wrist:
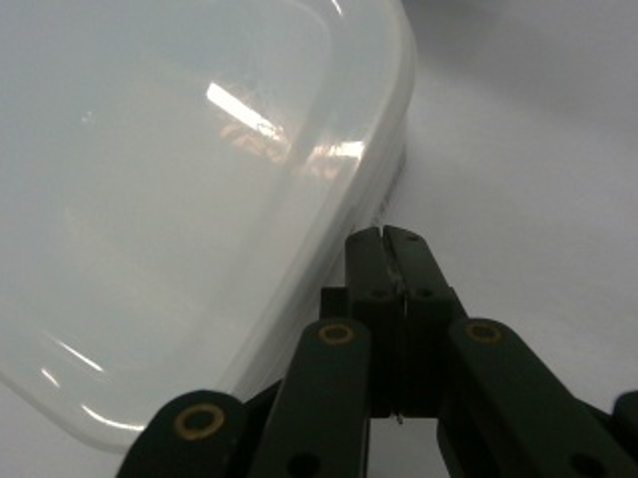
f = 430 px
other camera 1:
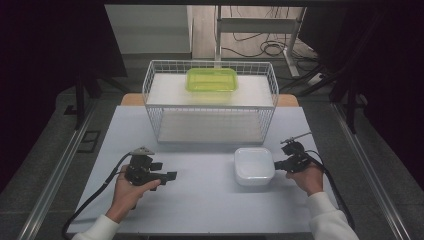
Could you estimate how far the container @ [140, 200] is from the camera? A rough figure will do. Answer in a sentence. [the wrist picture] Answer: It's roughly 174 millimetres from the lens.
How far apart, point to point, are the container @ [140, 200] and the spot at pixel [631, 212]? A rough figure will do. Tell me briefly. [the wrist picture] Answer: 173 millimetres or so.
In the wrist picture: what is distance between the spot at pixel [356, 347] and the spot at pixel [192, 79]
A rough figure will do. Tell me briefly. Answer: About 146 millimetres, straight-line.
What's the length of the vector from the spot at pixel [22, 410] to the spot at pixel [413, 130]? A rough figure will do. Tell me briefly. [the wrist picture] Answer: Estimated: 182 millimetres.
